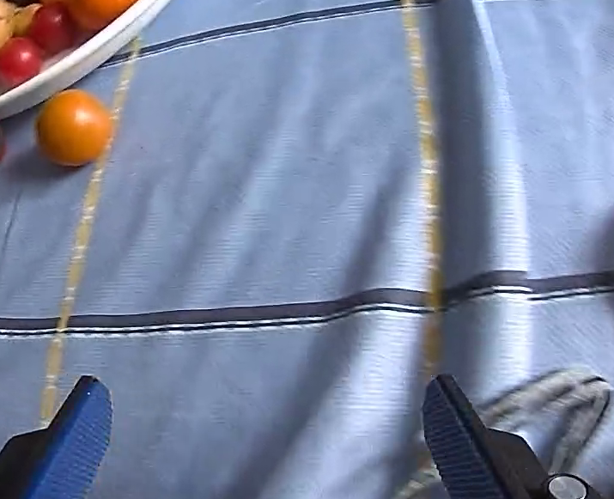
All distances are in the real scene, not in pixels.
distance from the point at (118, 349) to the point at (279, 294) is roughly 7.0 centimetres
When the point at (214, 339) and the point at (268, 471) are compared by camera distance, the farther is the point at (214, 339).
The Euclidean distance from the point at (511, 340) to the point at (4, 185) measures 26.2 centimetres.
